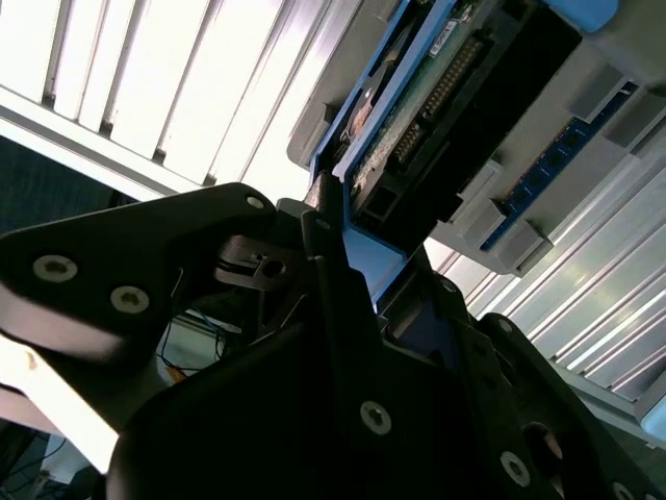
Input: How far does the camera sit from the spot at (574, 360) (m)? Format: JSON
Output: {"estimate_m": 0.397}
Input: How much distance separates the camera from the spot at (618, 81) (m)? Format: JSON
Output: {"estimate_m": 0.239}
Input: Calculate the distance from the spot at (273, 95) to the spot at (574, 360). (in m) Format: JSON
Output: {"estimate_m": 0.368}
Input: Which is nearer to us in this shot, the spot at (301, 255) or the spot at (273, 95)? Format: JSON
Output: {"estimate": "spot at (301, 255)"}
Input: Tell me how far into the scene the spot at (52, 149) sits, measured from the camera. (in m) Format: JSON
Output: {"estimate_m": 0.297}
Input: Which is more close to camera, the spot at (375, 178) or the spot at (128, 60)? Format: JSON
Output: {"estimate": "spot at (375, 178)"}
Input: How far apart, point to point, are the spot at (52, 149) and the spot at (301, 255) (m)? Format: JSON
Output: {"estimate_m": 0.277}
Input: what's the real distance the spot at (128, 60) to the spot at (375, 178)
(in m) Format: JSON
Output: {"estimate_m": 0.224}
